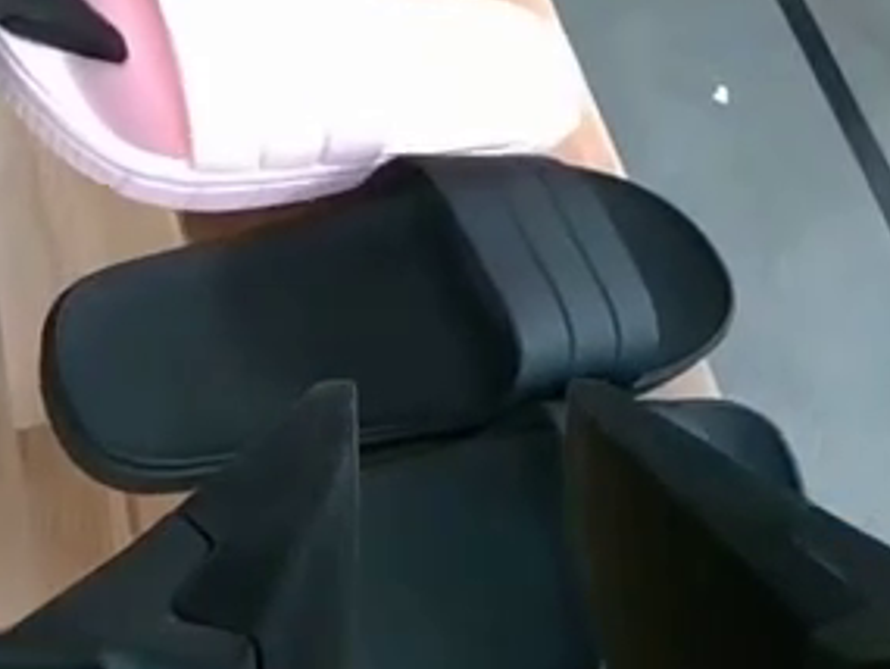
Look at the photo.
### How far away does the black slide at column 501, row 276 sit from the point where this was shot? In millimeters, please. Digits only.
359

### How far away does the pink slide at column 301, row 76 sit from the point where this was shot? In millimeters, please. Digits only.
345

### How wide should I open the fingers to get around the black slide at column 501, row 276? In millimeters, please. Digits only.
90

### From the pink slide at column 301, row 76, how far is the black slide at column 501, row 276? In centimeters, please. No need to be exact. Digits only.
10

